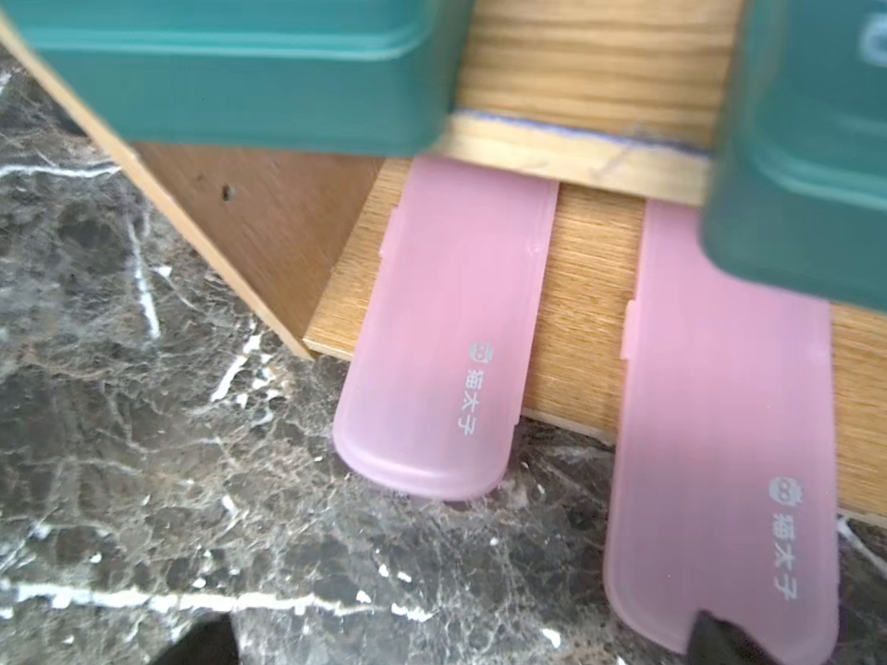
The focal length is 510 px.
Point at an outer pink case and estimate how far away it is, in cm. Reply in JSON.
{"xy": [429, 406], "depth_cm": 20.9}
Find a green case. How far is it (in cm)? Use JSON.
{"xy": [241, 12], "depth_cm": 7.1}
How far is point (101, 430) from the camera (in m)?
0.272
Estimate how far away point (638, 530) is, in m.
0.189
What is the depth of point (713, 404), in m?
0.202
